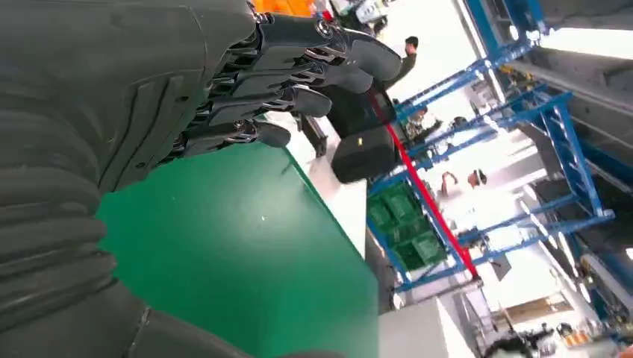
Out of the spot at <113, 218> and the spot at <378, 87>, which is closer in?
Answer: The spot at <113, 218>.
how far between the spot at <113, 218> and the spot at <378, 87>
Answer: 171.0 cm.
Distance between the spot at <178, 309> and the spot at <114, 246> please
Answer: 10.4 cm.
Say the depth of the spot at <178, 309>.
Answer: 37.8 cm.
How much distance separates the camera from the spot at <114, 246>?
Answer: 34.4 cm.
